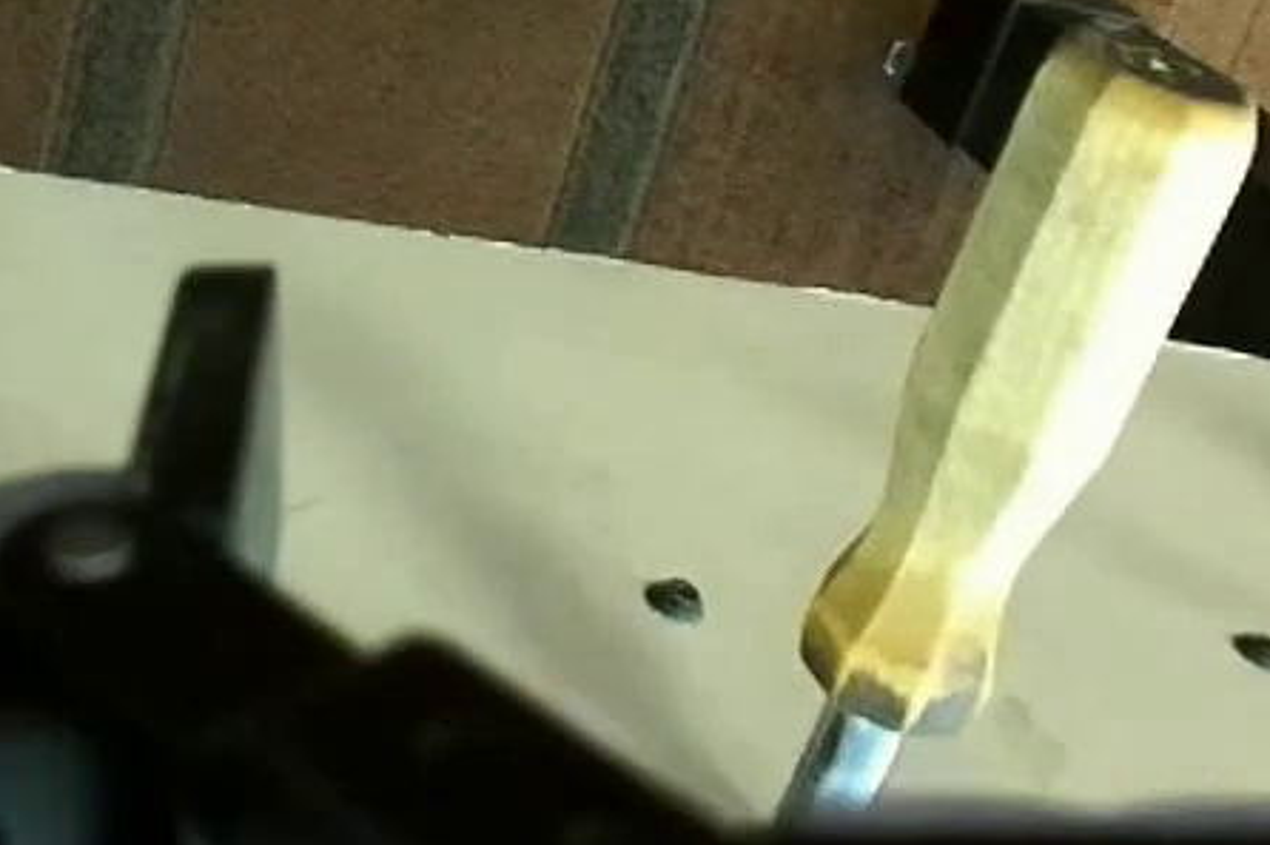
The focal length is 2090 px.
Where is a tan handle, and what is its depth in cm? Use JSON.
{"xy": [1117, 180], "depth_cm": 32.3}
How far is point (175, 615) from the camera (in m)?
0.11
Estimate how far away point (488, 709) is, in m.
0.09
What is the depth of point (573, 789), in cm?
8.9
